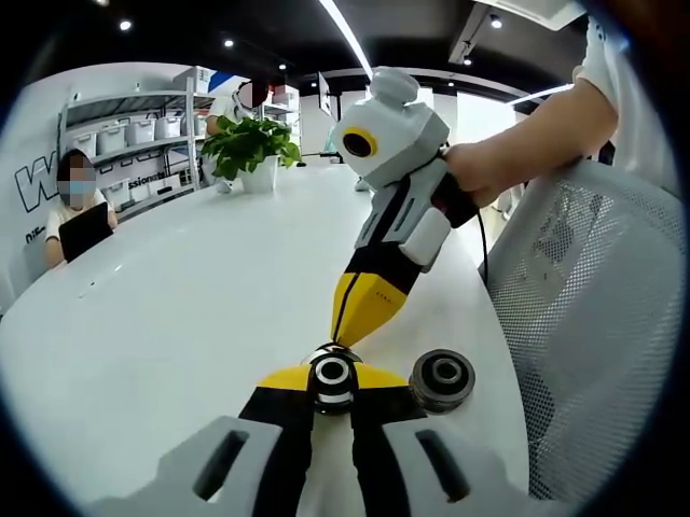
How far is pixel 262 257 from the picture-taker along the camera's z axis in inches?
11.59

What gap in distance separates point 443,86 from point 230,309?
6.336 metres

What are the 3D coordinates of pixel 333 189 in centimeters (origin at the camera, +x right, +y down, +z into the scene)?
(-2.2, -24.0, 72.5)

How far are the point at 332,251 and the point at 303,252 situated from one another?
40 mm

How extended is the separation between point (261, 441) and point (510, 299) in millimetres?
264

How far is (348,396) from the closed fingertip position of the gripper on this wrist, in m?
0.018

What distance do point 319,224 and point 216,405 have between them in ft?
1.119

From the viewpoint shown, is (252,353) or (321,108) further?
(321,108)

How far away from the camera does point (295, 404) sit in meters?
0.070

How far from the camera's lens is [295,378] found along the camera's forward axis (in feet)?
0.305

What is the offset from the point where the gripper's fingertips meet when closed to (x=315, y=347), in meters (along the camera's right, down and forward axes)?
(-0.022, 0.006, 0.047)

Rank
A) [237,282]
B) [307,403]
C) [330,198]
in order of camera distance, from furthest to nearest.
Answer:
[330,198]
[237,282]
[307,403]

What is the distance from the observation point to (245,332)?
0.174 m

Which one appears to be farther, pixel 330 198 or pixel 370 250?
pixel 330 198

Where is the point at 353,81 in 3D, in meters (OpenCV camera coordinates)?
(0.319, -4.526, 4.382)

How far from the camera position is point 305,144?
16.864ft

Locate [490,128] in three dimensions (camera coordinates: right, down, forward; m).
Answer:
(3.789, -3.368, 4.091)

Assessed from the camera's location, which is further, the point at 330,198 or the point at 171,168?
the point at 171,168

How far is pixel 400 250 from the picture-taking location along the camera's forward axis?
0.134 m

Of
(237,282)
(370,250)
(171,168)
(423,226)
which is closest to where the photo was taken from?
(423,226)

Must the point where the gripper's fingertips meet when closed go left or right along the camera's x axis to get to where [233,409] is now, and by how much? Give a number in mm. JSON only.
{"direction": "left", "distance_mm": 71}

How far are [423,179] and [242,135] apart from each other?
2.244 ft

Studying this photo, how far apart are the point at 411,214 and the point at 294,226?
294 millimetres

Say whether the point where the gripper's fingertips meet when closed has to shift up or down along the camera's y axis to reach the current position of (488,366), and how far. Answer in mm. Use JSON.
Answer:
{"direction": "down", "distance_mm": 21}

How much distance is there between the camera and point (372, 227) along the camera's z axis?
0.544 ft

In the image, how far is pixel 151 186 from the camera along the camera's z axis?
5.433 feet

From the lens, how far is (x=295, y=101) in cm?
402.0
